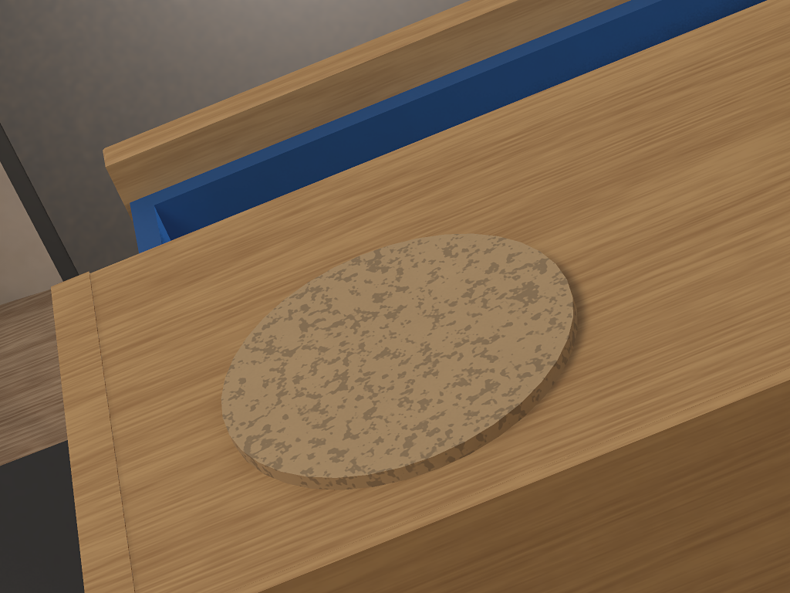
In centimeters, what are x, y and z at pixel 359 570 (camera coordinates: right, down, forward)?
(-0.8, 6.3, 48.2)

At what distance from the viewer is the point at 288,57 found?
0.975 meters

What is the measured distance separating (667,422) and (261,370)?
0.379 feet

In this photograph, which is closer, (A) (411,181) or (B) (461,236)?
(B) (461,236)

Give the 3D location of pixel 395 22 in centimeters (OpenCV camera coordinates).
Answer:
(0.0, -12.7, 96.9)

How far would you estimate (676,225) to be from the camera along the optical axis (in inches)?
21.23

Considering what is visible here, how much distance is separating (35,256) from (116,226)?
7.359ft

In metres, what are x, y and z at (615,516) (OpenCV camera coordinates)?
(0.051, 0.051, 0.489)

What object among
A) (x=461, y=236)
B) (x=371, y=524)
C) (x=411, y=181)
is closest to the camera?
(x=371, y=524)

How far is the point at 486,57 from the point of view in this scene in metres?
0.705

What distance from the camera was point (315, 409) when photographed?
521 millimetres

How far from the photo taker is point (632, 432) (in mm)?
481

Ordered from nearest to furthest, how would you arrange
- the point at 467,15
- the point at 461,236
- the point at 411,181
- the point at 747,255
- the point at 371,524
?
the point at 371,524 < the point at 747,255 < the point at 461,236 < the point at 411,181 < the point at 467,15

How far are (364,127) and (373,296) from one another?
16.0cm

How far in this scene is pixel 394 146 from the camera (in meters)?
0.707

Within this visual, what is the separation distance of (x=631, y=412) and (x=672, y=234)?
6.8 cm

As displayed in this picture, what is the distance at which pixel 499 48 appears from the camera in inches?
27.74

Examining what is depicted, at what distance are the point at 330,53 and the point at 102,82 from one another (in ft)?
0.351

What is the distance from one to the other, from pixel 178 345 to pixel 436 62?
17.6 cm

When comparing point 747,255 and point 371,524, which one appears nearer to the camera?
point 371,524

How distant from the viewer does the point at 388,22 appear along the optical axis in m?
0.969

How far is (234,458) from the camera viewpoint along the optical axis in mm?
523

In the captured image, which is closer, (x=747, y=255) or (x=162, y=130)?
(x=747, y=255)
